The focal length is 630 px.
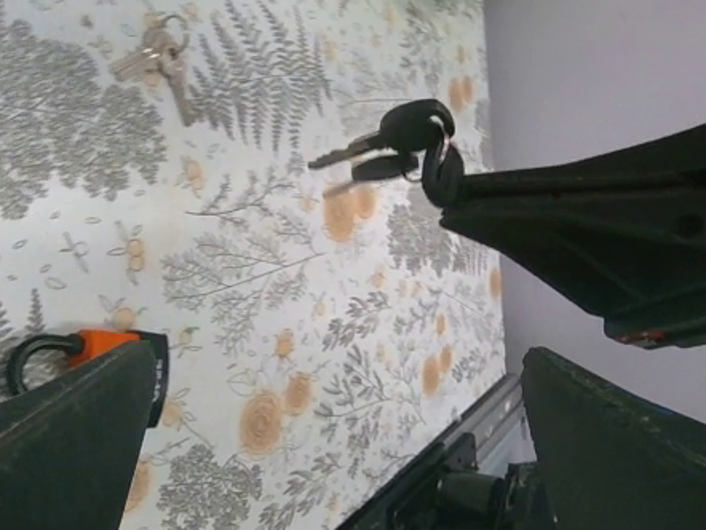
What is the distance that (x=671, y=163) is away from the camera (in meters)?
0.205

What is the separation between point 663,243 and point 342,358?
30.0cm

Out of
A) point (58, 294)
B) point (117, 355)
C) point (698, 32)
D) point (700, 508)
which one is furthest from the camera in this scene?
point (698, 32)

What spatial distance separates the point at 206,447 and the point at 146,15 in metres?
0.237

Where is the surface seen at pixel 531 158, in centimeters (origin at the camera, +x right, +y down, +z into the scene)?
(22.6, -13.5, 80.3)

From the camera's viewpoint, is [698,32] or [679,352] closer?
[698,32]

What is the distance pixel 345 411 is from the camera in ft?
1.582

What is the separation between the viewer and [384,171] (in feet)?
0.717

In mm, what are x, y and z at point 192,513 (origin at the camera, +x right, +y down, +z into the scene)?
(-90, 138, 343)

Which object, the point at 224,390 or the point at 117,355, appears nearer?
the point at 117,355

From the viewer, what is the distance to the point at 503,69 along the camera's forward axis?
2.634 ft

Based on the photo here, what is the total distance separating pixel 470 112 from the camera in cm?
72.7

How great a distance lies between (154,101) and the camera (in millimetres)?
329

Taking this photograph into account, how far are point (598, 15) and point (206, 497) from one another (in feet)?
2.246

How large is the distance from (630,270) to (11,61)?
0.262 meters

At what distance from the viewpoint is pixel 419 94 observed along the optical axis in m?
0.609

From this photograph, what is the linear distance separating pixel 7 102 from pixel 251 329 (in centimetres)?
18.9

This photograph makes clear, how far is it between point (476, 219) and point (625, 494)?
0.140 metres

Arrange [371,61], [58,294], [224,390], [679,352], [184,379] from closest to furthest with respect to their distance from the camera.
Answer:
[58,294] → [184,379] → [224,390] → [371,61] → [679,352]

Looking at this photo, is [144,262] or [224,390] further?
[224,390]

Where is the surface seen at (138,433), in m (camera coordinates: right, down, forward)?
(-0.048, 0.037, 0.137)

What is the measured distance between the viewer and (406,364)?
573mm

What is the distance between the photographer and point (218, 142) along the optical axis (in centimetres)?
36.9
